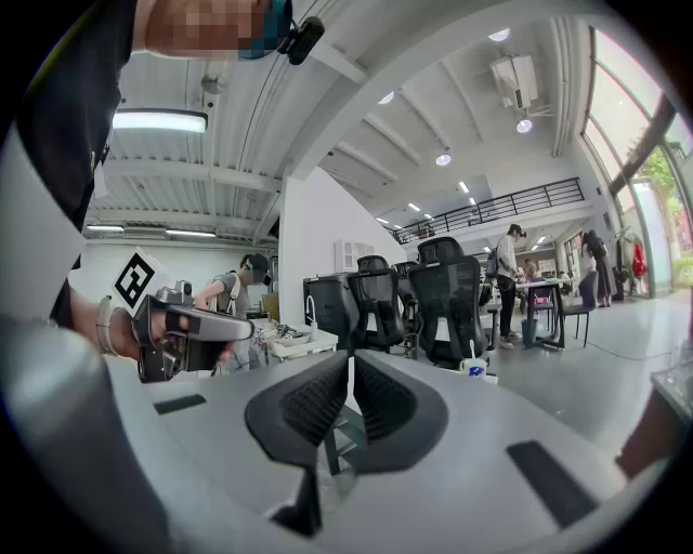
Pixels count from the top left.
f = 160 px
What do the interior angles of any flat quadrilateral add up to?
They add up to 360 degrees.
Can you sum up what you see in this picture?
A fisheye view past black gripper fingers shows a bright, high-ceilinged workspace with black mesh office chairs, several people, tall windows and a railed upper level.
depth from camera for the point seen at (473, 365)
Roughly 45 cm.
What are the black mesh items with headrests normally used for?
They are office chairs, used for sitting at a desk.
